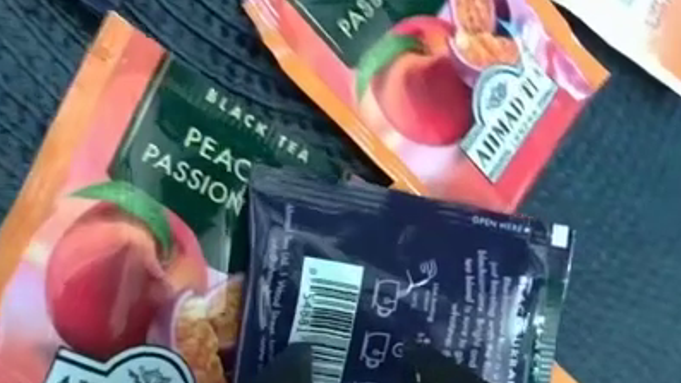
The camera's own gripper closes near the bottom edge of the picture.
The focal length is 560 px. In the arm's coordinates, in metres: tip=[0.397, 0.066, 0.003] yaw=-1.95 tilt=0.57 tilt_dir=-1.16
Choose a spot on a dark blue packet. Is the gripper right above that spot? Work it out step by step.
Dark blue packet: at (412, 323)
Going straight down, the gripper lands at: (335, 366)
Offset right in the image ≈ 0.018 m
Offset up in the image ≈ 0.008 m
Image right, in the arm's axes = (cos(yaw), sin(yaw)) = (cos(-1.95), sin(-1.95)) = (-0.370, -0.929)
Image up, in the arm's axes = (-sin(yaw), cos(yaw)) = (0.929, -0.370)
Move = offset right · image right + offset up · image up = 0.018 · (-0.370, -0.929) + 0.008 · (0.929, -0.370) = (0.001, -0.020) m
New position = tip + move = (0.397, 0.066) + (0.001, -0.020) = (0.398, 0.046) m
Distance to move = √(0.001² + (-0.020)²) = 0.02002 m
Lined up (within 0.02 m)? 0.02002 ≥ 0.02, so no
